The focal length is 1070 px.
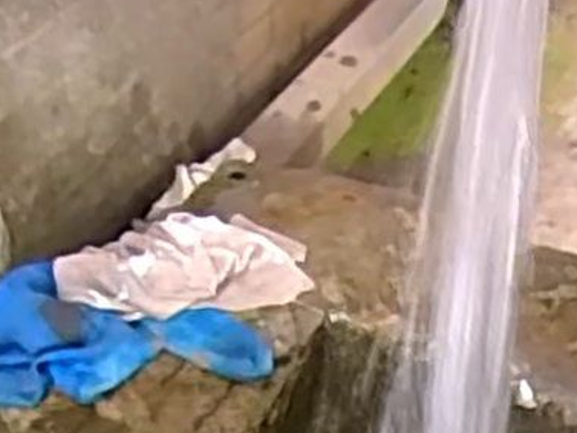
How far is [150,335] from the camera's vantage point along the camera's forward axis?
0.563 metres

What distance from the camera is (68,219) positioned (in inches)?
31.26

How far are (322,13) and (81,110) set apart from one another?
0.318m

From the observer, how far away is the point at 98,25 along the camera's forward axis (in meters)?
0.737

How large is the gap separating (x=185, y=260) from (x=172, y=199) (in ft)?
0.776

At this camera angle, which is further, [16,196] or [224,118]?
[224,118]

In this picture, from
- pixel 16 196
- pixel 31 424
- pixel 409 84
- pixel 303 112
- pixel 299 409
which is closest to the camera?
pixel 31 424

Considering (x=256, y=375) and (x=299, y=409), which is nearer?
(x=256, y=375)

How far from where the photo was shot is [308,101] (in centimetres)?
91.2

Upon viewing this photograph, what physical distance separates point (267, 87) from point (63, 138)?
26.9 centimetres

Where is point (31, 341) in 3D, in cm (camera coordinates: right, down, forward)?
(-12.8, 6.2, 53.8)

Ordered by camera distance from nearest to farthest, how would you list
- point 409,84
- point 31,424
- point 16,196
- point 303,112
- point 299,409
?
point 31,424, point 299,409, point 16,196, point 303,112, point 409,84

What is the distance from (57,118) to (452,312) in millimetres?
519

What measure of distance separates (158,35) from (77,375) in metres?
0.339

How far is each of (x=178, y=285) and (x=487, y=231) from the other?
32.8 cm

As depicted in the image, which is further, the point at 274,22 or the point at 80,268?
the point at 274,22

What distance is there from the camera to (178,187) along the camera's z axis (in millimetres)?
815

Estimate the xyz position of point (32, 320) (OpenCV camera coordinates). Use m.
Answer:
(-0.128, 0.052, 0.541)

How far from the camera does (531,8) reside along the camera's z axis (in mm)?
258

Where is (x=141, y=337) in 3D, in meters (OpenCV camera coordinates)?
(-0.076, 0.063, 0.559)

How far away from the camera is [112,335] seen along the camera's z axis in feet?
1.818

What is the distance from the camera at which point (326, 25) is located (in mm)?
1014

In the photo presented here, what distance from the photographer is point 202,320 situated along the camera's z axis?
0.571m
